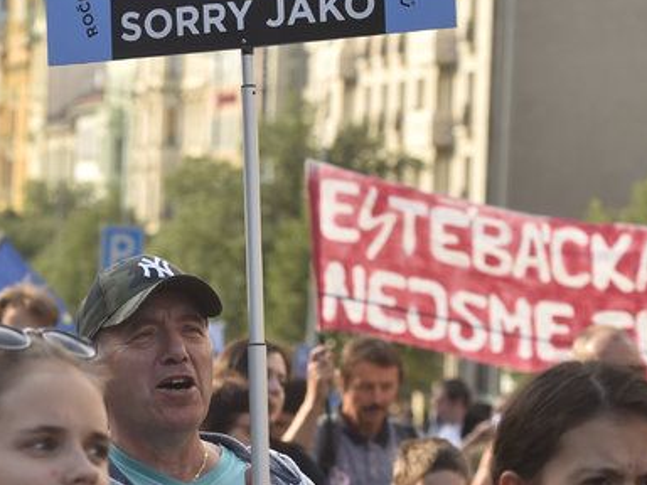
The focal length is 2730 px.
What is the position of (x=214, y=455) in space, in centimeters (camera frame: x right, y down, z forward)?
(-22, 43, 551)

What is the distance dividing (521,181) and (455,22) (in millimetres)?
63476

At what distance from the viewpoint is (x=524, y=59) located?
6938 cm

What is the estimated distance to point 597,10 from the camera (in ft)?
230

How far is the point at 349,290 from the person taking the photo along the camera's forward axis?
50.0 feet

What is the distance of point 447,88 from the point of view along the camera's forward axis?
72202 millimetres

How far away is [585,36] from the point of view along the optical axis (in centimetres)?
6980

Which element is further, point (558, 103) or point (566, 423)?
point (558, 103)

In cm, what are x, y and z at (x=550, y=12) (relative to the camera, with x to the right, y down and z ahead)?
(573, -583, 6968)

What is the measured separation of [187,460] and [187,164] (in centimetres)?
6480

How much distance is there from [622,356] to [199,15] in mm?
3790

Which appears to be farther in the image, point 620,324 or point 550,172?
point 550,172

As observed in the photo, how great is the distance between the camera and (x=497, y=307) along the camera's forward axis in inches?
603

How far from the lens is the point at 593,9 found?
7007cm

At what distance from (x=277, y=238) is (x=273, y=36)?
57.3 meters

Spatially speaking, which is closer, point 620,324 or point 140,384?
point 140,384

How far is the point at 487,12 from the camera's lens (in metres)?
68.6

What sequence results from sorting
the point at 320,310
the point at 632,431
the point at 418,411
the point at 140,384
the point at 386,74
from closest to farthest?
the point at 632,431 → the point at 140,384 → the point at 320,310 → the point at 418,411 → the point at 386,74

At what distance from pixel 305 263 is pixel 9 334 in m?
56.5

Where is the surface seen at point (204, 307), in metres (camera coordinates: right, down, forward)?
(-0.24, 0.13, 5.50)

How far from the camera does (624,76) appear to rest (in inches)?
2748

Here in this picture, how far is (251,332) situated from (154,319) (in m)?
0.20

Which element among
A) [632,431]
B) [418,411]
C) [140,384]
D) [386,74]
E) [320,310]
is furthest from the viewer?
[386,74]
